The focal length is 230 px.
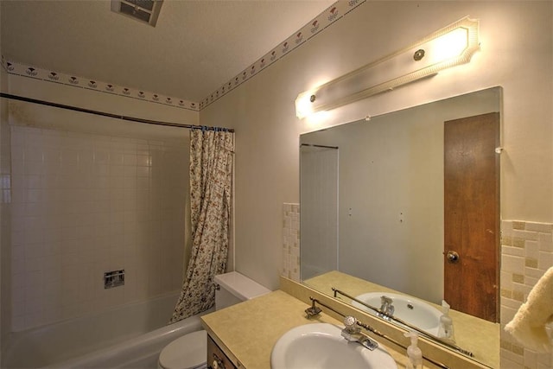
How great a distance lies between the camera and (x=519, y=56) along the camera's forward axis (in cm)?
67

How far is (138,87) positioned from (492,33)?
8.34 ft

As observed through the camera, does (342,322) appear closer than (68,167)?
Yes

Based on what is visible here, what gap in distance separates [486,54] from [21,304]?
10.3 ft

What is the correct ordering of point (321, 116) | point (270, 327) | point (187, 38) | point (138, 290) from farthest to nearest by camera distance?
point (138, 290) > point (187, 38) > point (321, 116) > point (270, 327)

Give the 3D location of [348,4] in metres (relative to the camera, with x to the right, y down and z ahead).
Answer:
(0.35, -0.86, 1.11)

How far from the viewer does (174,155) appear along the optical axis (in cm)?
252

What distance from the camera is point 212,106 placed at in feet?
7.82

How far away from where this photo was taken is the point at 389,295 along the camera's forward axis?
99 cm

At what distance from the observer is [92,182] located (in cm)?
209

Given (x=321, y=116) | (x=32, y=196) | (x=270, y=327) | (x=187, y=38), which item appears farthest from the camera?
(x=32, y=196)

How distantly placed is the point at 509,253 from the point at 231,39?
5.58ft

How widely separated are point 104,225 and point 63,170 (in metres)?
0.56

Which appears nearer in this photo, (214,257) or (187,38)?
(187,38)

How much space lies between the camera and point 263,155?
1657 millimetres

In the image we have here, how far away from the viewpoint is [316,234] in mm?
1327

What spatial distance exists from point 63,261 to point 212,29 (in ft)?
7.21

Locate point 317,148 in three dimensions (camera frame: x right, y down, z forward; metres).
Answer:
(0.23, -0.20, 1.29)

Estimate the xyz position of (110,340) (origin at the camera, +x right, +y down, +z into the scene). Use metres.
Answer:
(-1.48, 1.39, 2.07)

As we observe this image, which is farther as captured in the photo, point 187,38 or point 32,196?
point 32,196

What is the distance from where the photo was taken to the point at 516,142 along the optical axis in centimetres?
67

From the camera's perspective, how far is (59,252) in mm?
1944

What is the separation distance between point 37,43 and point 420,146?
2372mm
